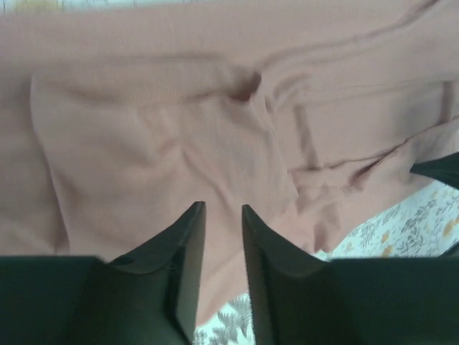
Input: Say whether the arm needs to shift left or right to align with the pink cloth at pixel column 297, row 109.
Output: right
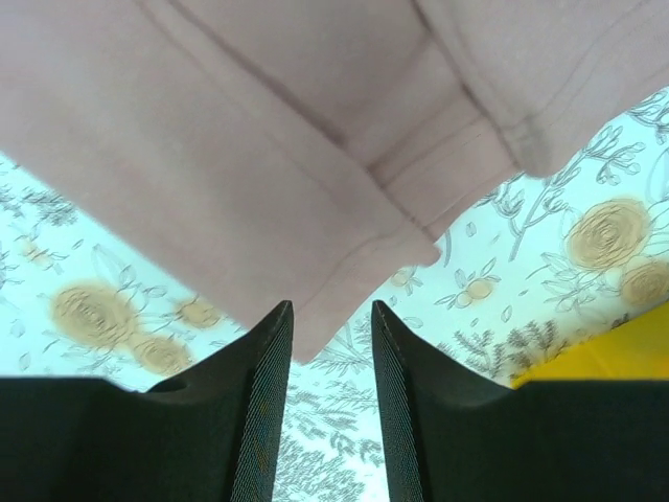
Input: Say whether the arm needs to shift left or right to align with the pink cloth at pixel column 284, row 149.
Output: left
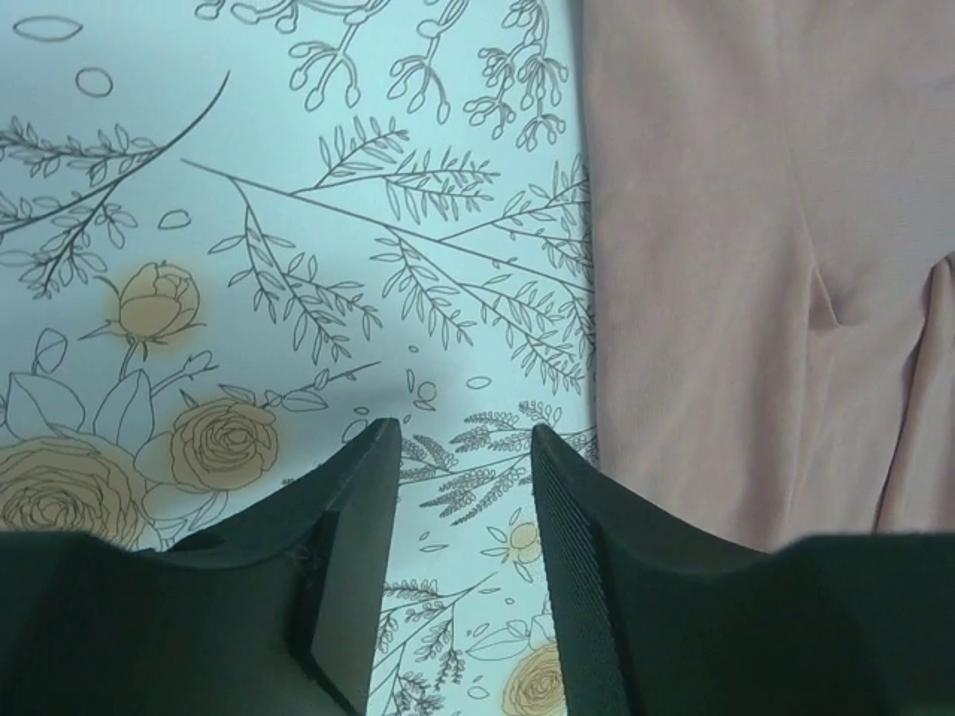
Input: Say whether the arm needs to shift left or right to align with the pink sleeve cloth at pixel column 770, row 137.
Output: right
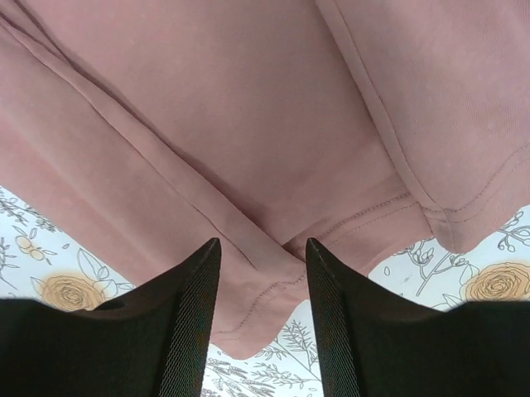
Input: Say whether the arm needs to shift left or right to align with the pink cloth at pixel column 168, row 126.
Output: left
